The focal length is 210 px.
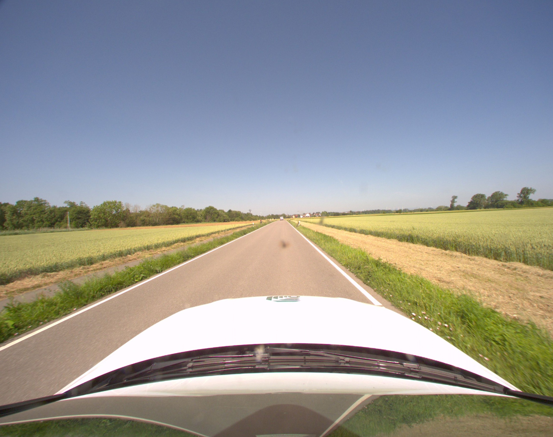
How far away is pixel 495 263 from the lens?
7695mm

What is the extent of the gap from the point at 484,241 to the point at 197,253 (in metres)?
13.2

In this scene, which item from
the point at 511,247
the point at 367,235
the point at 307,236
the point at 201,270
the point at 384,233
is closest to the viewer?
the point at 201,270

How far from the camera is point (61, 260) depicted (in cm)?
921

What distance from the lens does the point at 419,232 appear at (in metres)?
13.9

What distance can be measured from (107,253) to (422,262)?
601 inches

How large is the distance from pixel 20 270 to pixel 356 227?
24.3 m

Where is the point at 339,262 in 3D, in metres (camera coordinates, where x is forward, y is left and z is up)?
(6.95, -1.98, -1.50)

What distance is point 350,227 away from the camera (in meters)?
25.2

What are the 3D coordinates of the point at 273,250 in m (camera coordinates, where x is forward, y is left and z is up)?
(9.83, 0.33, -1.55)

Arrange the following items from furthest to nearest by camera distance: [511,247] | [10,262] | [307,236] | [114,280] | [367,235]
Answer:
[367,235], [307,236], [10,262], [511,247], [114,280]

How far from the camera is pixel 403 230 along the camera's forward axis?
1538cm

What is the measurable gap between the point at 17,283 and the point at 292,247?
10.0 metres

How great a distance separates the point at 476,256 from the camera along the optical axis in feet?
29.0

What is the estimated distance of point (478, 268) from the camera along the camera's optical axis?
726cm

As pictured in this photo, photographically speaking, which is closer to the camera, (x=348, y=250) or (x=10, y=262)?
(x=348, y=250)

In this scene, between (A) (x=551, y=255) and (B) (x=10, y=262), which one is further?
(B) (x=10, y=262)

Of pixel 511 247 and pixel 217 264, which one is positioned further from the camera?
pixel 511 247

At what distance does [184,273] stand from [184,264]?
5.48ft

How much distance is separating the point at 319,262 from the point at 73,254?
13.0 metres

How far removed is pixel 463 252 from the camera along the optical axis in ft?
32.6

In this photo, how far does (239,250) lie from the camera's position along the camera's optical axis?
406 inches

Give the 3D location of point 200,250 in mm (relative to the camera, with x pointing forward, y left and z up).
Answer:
(10580, 4081, -1658)
